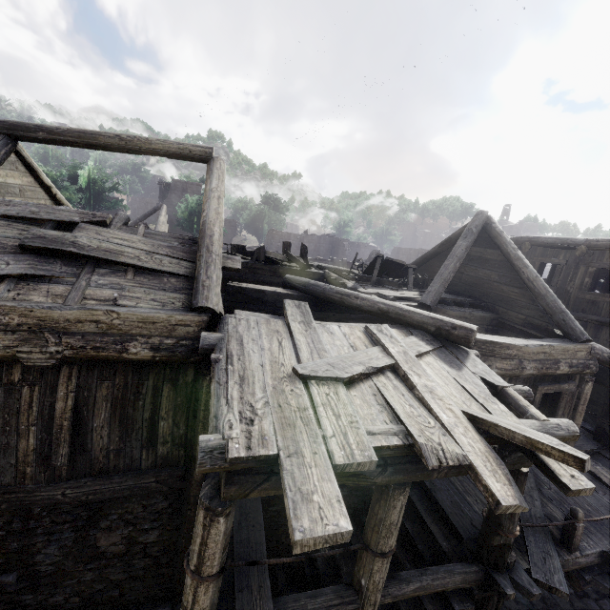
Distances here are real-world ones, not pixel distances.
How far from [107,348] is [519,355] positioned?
331 inches

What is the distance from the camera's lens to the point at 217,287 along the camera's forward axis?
5.33 metres

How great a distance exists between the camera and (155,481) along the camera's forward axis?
5367 mm

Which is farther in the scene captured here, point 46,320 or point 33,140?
point 33,140

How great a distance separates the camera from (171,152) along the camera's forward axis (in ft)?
25.4

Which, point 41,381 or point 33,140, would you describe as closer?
point 41,381

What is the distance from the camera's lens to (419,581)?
14.9ft

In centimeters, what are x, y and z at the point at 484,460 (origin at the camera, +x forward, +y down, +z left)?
(333, 170, -196)

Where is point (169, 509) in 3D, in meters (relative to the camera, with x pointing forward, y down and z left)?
(5.61, 3.76, 2.50)

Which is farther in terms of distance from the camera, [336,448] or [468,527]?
[468,527]

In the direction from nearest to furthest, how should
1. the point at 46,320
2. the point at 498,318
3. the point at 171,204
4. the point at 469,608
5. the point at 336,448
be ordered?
the point at 336,448 < the point at 46,320 < the point at 469,608 < the point at 498,318 < the point at 171,204

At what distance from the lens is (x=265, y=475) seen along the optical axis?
326 centimetres

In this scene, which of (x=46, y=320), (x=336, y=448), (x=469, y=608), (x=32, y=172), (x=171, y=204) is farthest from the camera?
(x=171, y=204)

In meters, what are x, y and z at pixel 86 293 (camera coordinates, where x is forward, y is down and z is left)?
(4.76, -0.19, 3.41)

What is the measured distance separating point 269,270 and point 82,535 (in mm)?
8565

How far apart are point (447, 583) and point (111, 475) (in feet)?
18.5

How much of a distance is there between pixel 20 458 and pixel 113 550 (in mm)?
2345

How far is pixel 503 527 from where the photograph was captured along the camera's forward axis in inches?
187

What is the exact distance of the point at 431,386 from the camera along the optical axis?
4.34 metres

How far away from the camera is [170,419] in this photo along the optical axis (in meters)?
5.21

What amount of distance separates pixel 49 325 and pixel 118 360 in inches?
40.7

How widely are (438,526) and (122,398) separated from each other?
20.4ft

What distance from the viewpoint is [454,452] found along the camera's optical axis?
3.31m
